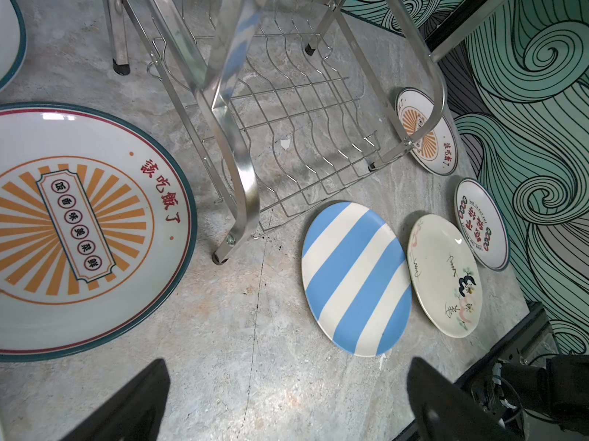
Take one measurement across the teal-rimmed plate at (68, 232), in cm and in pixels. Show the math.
True size ≈ 20.1 cm
Opposite edges: (68, 104), (68, 354)
Size in the image = 354 − 104 = 250 px
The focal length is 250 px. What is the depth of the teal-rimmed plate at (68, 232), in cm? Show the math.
Distance from the camera = focal length × true size ÷ size in the image = 250 × 20.1 ÷ 250 = 20.1 cm
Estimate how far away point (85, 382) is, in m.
0.199
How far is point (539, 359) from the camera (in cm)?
53.4
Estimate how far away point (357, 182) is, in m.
0.416
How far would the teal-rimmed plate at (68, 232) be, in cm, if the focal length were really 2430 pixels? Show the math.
Distance from the camera = focal length × true size ÷ size in the image = 2430 × 20.1 ÷ 250 = 195.4 cm
